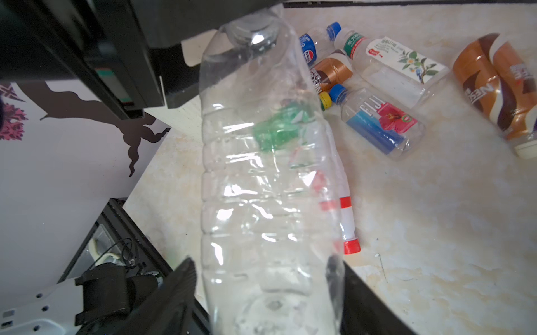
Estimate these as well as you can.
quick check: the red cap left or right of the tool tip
right
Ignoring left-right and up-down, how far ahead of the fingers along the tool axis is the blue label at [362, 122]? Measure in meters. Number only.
0.235
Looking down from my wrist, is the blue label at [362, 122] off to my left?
no
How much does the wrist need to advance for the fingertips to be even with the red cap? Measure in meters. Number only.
0.126
